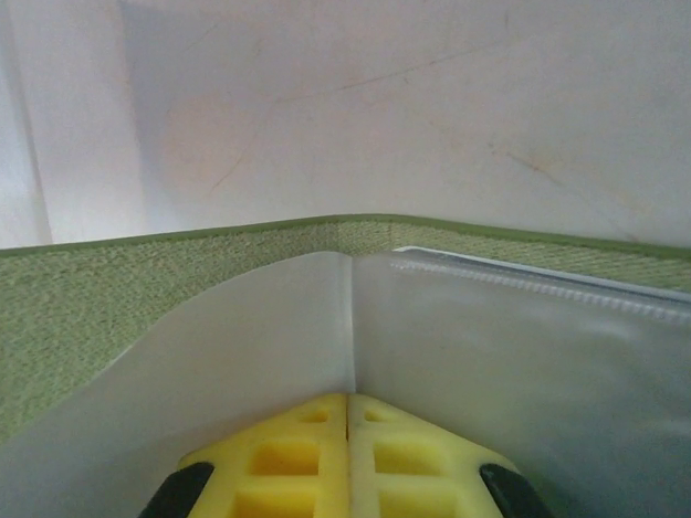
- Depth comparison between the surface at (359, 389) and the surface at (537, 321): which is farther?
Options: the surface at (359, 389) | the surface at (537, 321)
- the surface at (359, 389)
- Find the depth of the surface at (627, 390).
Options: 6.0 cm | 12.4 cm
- 6.0 cm
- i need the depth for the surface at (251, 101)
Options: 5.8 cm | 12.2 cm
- 12.2 cm
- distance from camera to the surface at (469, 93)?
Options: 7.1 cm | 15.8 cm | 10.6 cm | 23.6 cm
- 7.1 cm
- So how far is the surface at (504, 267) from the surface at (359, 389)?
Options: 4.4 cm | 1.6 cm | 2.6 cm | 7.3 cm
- 4.4 cm
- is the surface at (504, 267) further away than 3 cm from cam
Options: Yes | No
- Yes
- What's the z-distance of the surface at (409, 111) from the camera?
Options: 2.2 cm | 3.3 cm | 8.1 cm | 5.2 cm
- 8.1 cm
